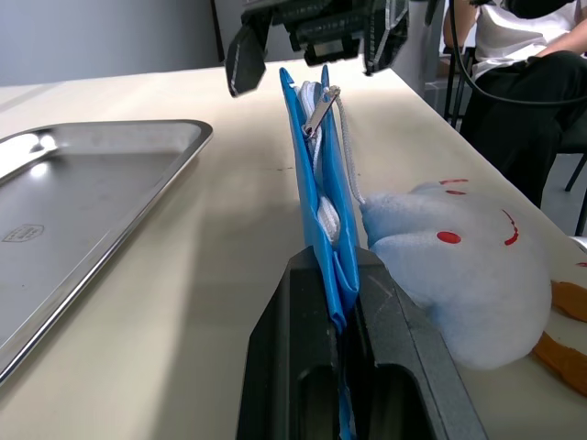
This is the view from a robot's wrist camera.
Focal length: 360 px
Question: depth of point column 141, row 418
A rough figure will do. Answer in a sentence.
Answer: Point column 141, row 418 has a depth from the camera of 135 millimeters.

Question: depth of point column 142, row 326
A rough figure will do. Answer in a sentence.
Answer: Point column 142, row 326 has a depth from the camera of 173 millimeters.

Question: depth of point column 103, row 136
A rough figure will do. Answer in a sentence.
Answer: Point column 103, row 136 has a depth from the camera of 352 millimeters.

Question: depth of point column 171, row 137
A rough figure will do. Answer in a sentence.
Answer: Point column 171, row 137 has a depth from the camera of 340 millimeters.

